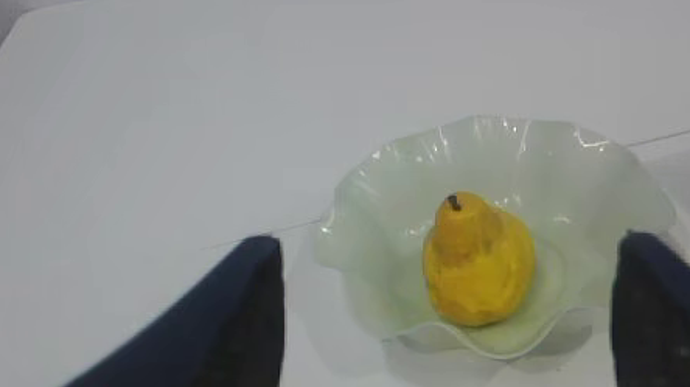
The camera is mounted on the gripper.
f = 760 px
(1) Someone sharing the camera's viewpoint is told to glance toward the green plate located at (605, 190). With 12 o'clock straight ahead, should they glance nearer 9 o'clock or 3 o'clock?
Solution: 3 o'clock
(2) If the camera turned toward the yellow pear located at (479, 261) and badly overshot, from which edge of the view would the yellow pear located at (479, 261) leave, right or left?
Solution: left
